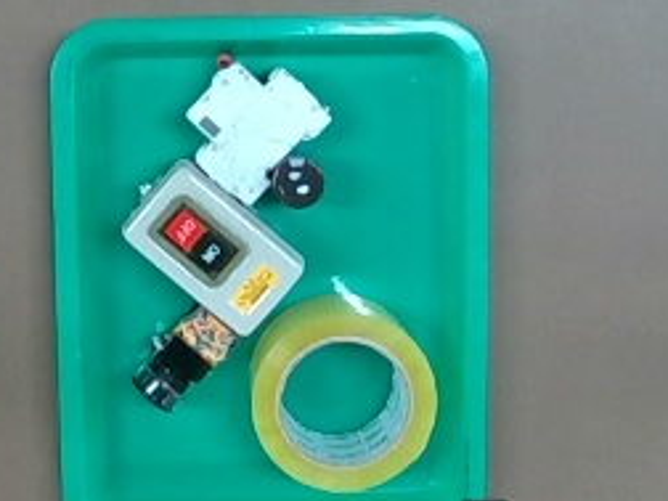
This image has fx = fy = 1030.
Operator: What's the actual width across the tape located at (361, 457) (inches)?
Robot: about 4.3 in
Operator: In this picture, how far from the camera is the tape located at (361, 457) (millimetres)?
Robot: about 625 mm
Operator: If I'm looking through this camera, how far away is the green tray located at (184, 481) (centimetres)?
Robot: about 66.3 cm
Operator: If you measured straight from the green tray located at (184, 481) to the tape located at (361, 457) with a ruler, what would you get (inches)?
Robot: about 4.7 in
